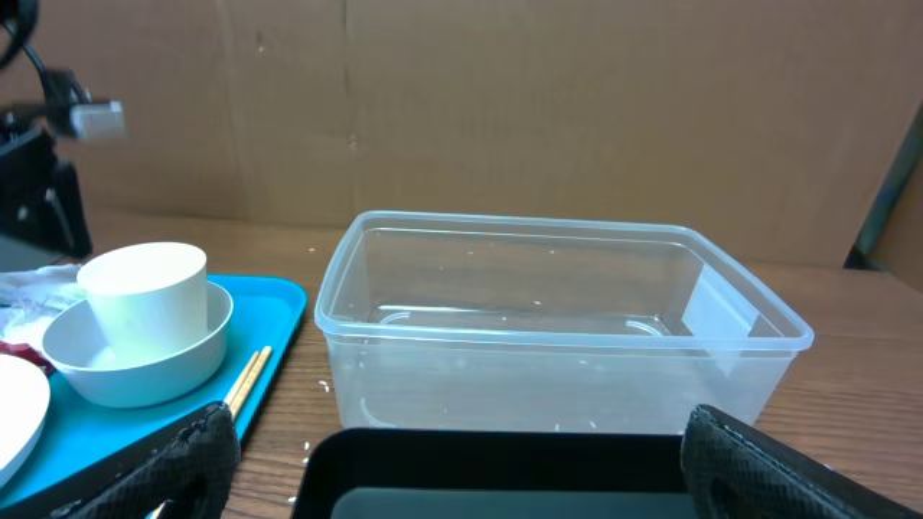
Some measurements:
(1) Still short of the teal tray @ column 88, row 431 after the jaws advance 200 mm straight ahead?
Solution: no
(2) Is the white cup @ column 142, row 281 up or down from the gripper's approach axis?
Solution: down
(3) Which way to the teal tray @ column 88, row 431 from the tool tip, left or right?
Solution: left
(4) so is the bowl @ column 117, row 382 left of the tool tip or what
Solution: yes
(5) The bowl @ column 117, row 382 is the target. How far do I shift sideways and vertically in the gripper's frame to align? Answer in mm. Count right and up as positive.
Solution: -228, -134
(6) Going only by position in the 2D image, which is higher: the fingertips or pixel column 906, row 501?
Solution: the fingertips
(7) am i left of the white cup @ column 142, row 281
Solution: no
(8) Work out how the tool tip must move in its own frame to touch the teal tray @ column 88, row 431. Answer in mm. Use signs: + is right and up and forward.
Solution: -244, -160, 157
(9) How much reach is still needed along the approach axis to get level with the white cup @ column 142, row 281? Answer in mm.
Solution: 233
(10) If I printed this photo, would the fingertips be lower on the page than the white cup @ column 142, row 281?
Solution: yes
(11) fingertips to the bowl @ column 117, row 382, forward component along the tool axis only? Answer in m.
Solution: 0.174
